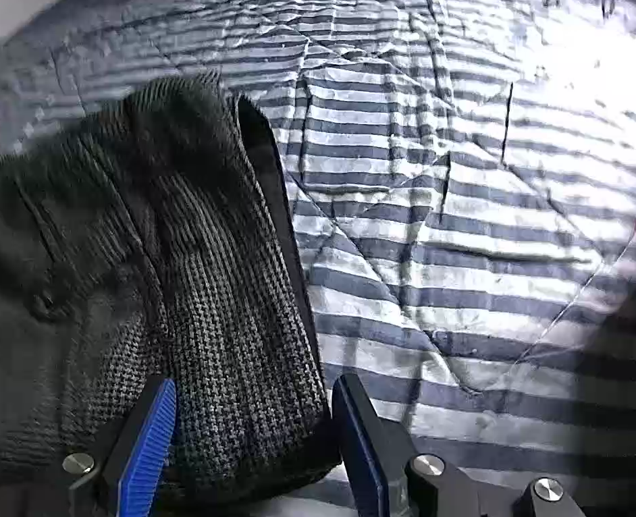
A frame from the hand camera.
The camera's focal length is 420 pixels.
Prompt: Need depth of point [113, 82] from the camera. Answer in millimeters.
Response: That's 311 millimeters.

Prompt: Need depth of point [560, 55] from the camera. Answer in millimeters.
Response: That's 262 millimeters.

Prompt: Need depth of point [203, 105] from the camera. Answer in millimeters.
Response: That's 168 millimeters.

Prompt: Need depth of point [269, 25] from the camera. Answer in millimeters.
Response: That's 324 millimeters.

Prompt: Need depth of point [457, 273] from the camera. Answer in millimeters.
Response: That's 172 millimeters.

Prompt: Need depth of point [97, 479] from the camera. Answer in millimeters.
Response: That's 64 millimeters.

